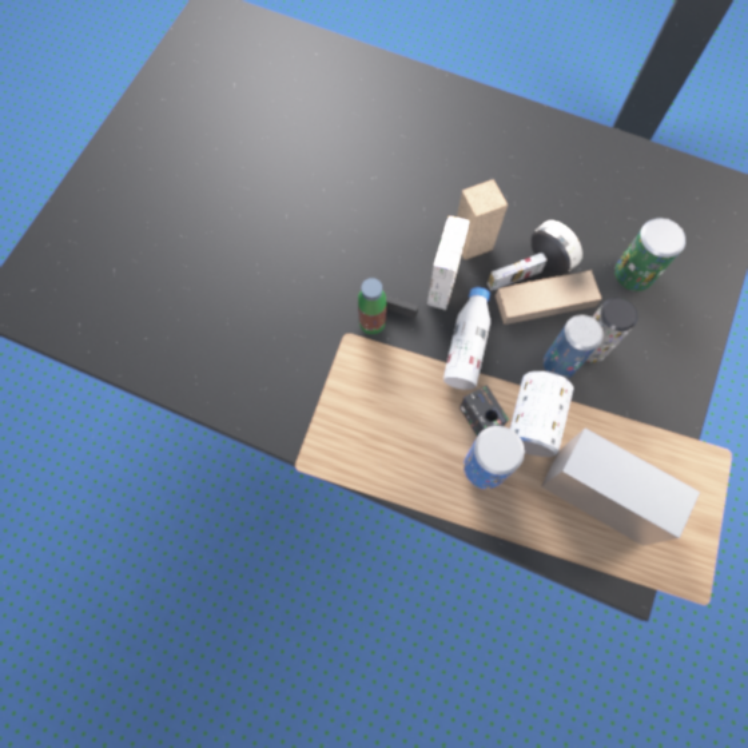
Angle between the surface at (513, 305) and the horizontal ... 0 degrees
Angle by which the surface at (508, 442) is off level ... 0 degrees
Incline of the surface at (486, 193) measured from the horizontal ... 0 degrees
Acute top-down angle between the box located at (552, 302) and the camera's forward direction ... 78 degrees
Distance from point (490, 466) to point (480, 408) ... 12 cm
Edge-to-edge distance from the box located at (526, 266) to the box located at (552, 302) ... 1 cm
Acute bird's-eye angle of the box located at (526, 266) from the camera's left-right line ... 23 degrees
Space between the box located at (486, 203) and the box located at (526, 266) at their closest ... 5 cm
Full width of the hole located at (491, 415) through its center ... 2 cm
